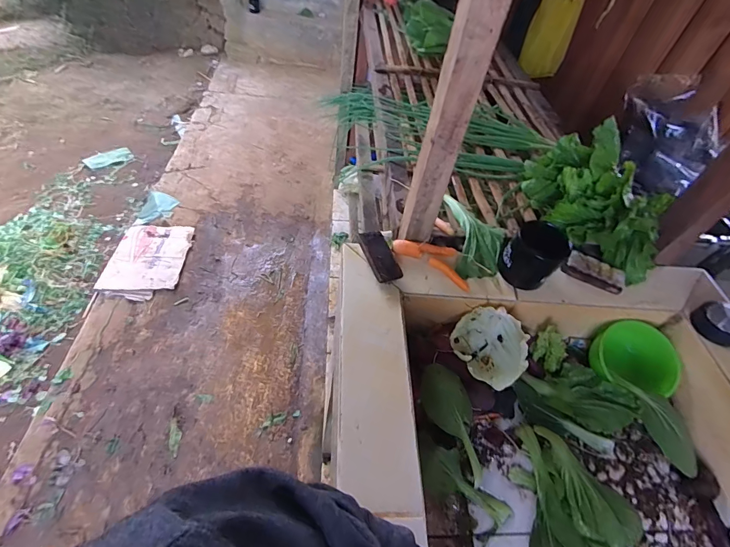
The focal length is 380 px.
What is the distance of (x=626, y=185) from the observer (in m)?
0.650

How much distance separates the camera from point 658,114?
5.115 feet

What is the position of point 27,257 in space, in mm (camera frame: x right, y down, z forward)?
(-1595, -75, 1772)

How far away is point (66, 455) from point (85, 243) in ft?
3.580

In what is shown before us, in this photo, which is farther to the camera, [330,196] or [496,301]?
[330,196]

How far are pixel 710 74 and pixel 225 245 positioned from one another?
2.610m

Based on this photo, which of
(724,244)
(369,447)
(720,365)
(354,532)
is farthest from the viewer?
(724,244)

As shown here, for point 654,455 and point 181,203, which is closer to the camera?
point 654,455

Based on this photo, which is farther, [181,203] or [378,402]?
[181,203]

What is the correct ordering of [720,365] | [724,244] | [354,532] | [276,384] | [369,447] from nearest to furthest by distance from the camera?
[354,532] < [369,447] < [720,365] < [276,384] < [724,244]

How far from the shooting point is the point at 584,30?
6.317 feet

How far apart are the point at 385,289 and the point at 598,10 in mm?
2127

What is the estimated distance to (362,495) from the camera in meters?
0.414

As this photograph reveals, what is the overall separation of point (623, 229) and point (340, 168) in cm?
153.2

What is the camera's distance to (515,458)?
1.987 feet

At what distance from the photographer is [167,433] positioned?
1.322 m

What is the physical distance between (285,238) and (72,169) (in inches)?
57.85

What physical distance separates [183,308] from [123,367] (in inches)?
12.37

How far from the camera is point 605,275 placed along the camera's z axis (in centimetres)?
64.7

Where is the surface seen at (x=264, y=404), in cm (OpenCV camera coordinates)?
(-37.7, 49.2, 141.0)

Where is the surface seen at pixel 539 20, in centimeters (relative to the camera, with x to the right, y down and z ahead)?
(72.8, -105.5, 156.3)

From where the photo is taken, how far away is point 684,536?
56.7 centimetres

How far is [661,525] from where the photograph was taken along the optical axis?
0.573 m
